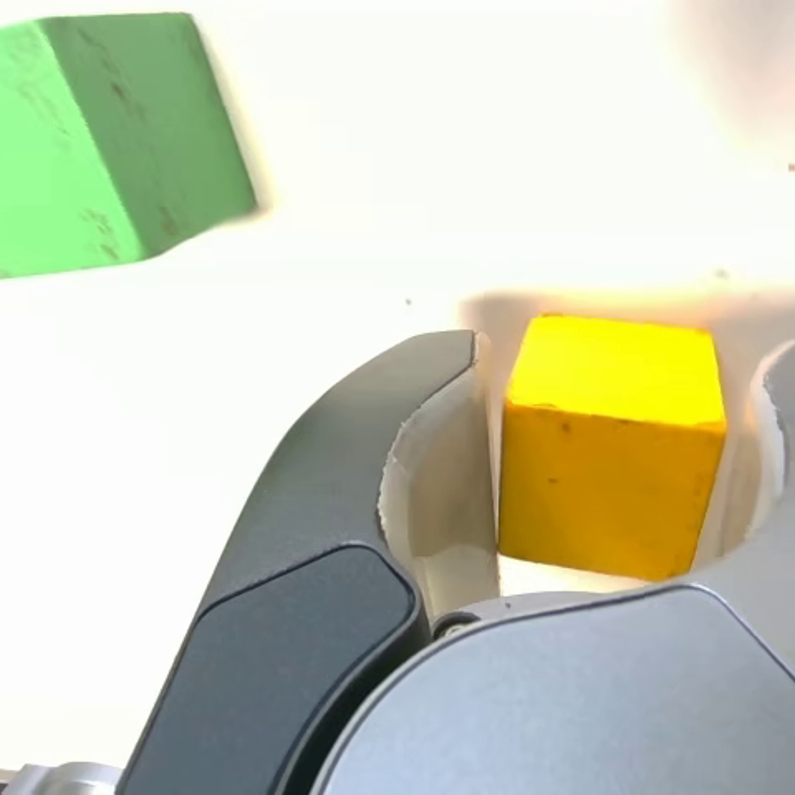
Could a parallel gripper set to 2 cm close around the yellow cube at (611, 444)?
No.
Let me know the length of the yellow cube at (611, 444). Use centimeters. Tell me briefly.
close to 5.4 cm
So how far away from us is the yellow cube at (611, 444) in this picture in centimeters? Tell me briefly.
Estimated at 11.1 cm.
